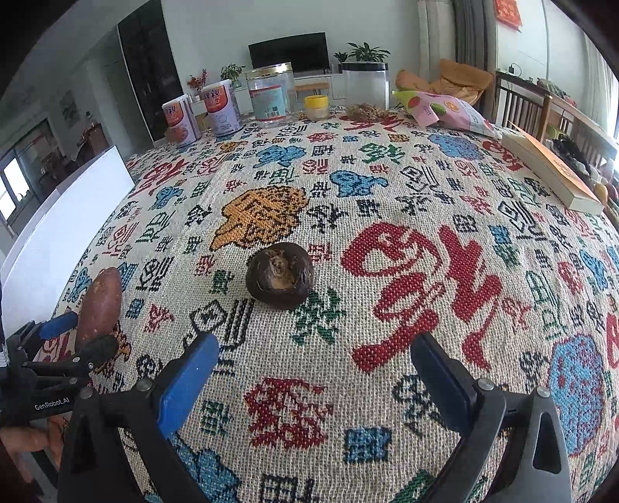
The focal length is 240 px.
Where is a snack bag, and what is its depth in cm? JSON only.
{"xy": [440, 110], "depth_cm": 30.0}
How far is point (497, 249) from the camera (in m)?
0.156
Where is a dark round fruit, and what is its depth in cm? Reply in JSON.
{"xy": [279, 275], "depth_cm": 13.9}
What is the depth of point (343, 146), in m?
0.301
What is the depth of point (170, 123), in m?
0.387
